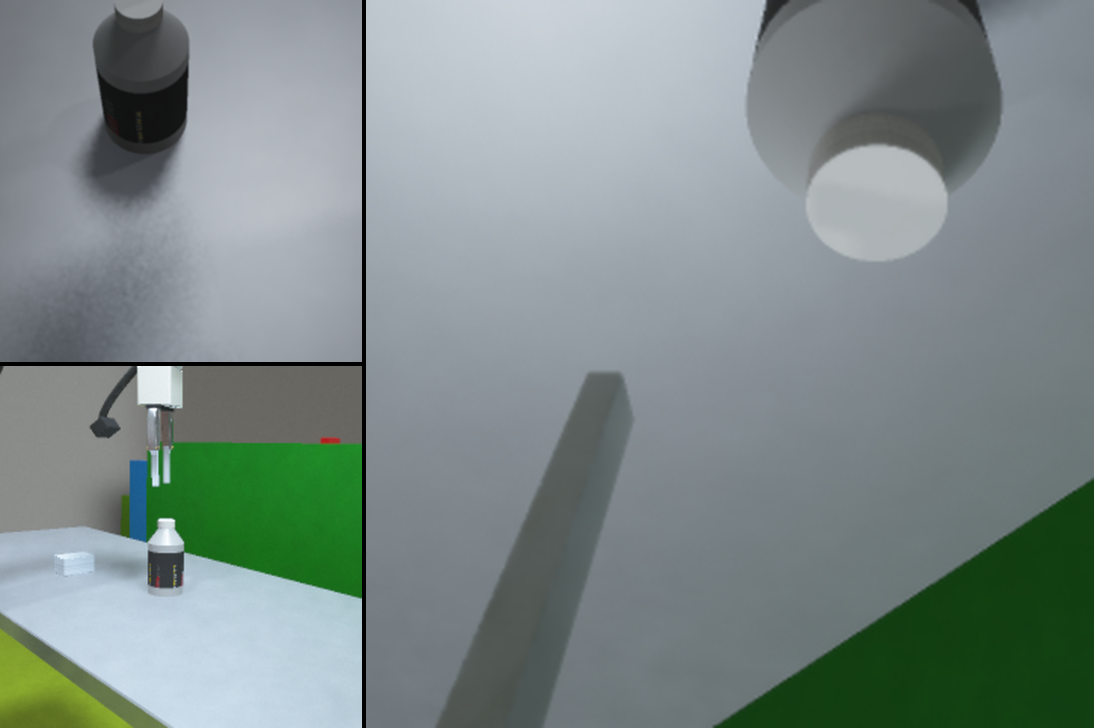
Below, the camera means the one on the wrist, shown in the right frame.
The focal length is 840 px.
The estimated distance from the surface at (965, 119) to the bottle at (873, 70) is 1.0 inches.
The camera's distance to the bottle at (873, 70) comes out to 6.8 inches.
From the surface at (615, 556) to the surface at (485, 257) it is 8.8 inches.
